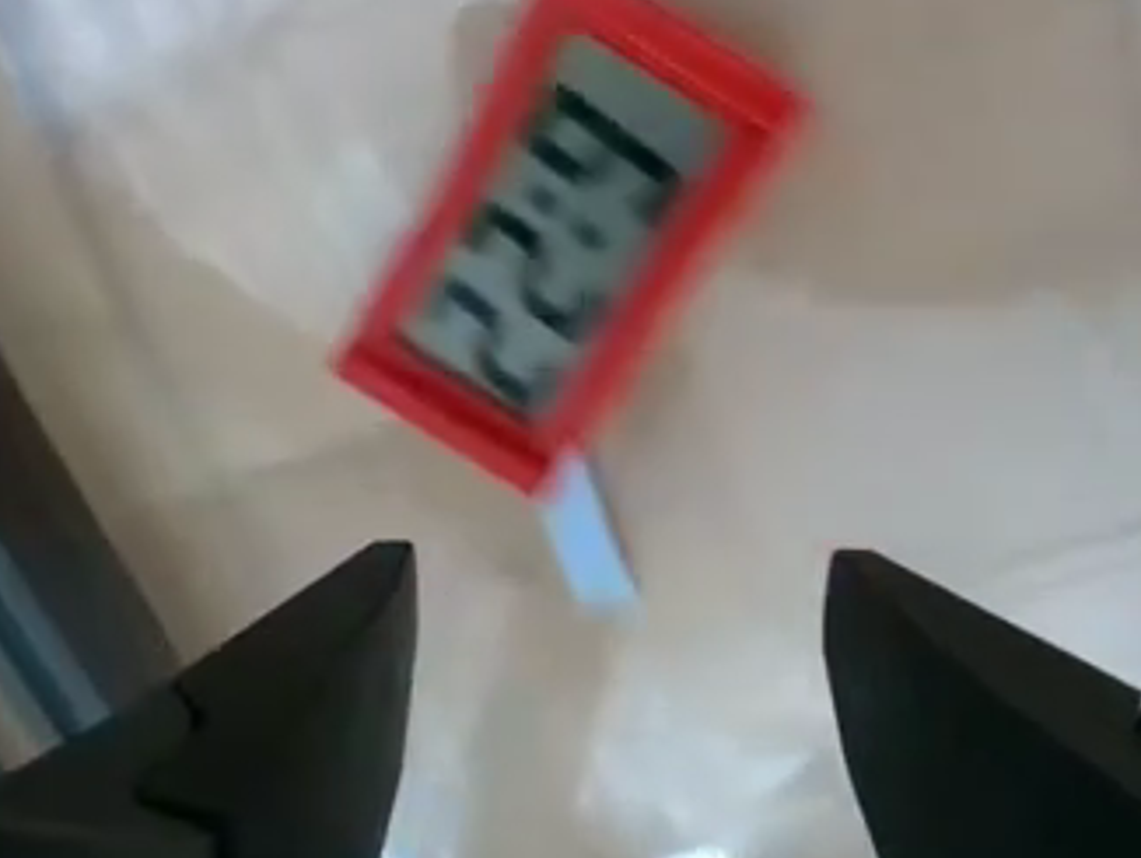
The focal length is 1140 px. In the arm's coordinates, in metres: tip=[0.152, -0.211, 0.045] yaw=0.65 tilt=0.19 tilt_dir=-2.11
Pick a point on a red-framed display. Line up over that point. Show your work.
Red-framed display: pixel (572, 225)
Where the gripper would land: (656, 365)
Gap right in the picture ≈ -0.010 m
Gap up in the picture ≈ 0.024 m
Picture right, in the arm's axes = (cos(yaw), sin(yaw)) = (cos(0.65), sin(0.65)) = (0.796, 0.605)
Picture up, in the arm's axes = (-sin(yaw), cos(yaw)) = (-0.605, 0.796)
Move = gap right × picture right + gap up × picture up = -0.010 × (0.796, 0.605) + 0.024 × (-0.605, 0.796) = (-0.022, 0.013) m
Target = tip + move = (0.152, -0.211) + (-0.022, 0.013) = (0.130, -0.198) m
Length of the move = √((-0.022)² + 0.013²) = 0.026 m
Lined up to begin with (within 0.02 m)? 0.026 ≥ 0.02, so no
